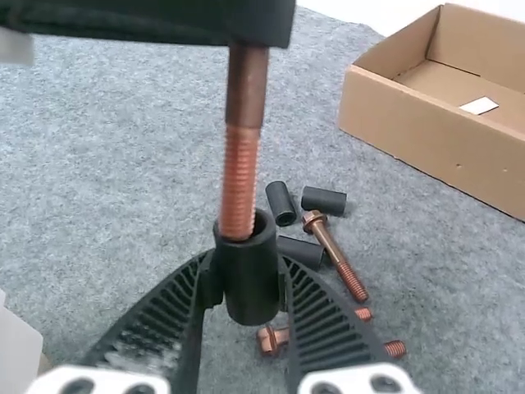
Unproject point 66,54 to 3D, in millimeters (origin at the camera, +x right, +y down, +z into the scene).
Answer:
(-262, -183, 476)

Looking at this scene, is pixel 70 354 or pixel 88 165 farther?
pixel 88 165

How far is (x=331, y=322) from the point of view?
9.5cm

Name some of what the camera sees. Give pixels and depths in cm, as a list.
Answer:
- black sleeve (248, 267): 11.7 cm

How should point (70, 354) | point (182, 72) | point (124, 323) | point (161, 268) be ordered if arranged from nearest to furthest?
1. point (124, 323)
2. point (70, 354)
3. point (161, 268)
4. point (182, 72)

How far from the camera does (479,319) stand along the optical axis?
0.24 meters

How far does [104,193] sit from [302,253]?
0.18m

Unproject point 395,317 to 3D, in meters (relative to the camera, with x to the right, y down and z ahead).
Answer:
(0.082, 0.079, 0.242)

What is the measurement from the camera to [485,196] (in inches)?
11.77

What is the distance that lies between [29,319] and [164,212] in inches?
4.51

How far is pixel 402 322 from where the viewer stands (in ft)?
0.79

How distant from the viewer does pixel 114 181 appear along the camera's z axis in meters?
0.33

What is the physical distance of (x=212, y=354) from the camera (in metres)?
0.23

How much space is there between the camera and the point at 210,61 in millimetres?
457

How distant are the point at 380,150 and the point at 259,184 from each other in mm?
120

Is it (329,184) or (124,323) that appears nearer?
(124,323)

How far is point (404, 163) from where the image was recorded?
1.101 feet

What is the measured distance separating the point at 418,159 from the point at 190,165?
0.20 meters
